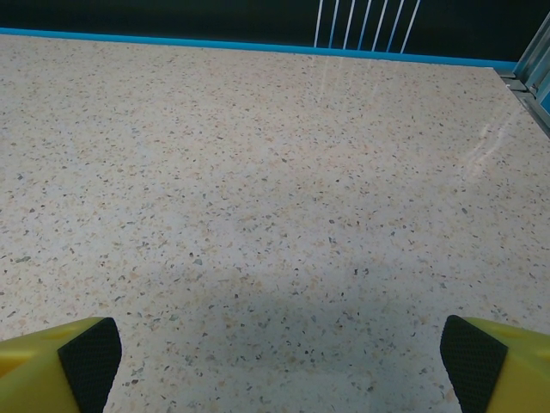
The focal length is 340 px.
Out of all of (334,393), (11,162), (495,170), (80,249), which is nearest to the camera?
(334,393)

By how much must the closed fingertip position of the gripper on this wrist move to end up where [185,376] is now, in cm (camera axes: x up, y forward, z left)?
(-4.5, 6.7, 4.5)

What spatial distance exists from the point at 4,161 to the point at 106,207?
0.314ft

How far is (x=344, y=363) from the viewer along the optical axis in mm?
168

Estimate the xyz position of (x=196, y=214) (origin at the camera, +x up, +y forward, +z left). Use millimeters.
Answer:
(-3, 224, 53)

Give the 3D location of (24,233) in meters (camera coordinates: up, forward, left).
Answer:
(-0.015, 0.206, 0.156)

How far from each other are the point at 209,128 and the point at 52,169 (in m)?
0.12

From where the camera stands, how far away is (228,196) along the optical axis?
23.6 centimetres

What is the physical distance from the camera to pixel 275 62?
0.37 meters

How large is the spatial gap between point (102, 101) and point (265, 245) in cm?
21.2

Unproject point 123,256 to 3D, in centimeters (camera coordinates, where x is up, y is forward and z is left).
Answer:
(-2.8, 20.0, 9.1)

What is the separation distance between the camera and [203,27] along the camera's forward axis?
393mm

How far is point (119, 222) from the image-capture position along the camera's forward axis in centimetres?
21.6

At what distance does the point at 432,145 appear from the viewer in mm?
287

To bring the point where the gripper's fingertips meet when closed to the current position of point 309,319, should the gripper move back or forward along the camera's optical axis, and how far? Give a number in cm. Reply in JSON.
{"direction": "forward", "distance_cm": 8.9}

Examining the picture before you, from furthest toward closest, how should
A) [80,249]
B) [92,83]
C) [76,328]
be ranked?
1. [92,83]
2. [80,249]
3. [76,328]

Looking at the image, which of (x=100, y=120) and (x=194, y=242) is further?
(x=100, y=120)

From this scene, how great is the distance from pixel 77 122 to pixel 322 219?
8.62 inches

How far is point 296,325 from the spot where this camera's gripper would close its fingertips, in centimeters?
9.1

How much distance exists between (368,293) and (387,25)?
0.34 meters

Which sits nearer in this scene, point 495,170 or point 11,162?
point 11,162

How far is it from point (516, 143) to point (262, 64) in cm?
25.7

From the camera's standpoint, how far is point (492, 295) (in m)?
0.20

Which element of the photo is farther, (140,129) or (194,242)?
(140,129)

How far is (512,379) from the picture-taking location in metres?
0.07

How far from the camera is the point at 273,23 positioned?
15.33 inches

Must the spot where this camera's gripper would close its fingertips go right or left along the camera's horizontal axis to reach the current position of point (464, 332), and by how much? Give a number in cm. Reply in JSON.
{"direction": "right", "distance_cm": 4.5}
